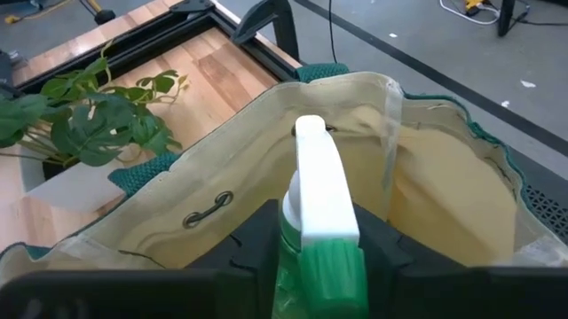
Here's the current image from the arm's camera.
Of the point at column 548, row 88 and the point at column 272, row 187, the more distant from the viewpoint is the point at column 548, row 88.
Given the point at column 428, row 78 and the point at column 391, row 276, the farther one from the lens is the point at column 428, row 78.
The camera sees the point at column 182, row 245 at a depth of fourteen centimetres.
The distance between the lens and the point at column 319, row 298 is seven centimetres.
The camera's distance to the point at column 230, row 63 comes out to forty centimetres.
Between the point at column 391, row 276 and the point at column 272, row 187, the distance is ten centimetres.
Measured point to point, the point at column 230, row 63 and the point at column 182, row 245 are thirty-two centimetres apart.
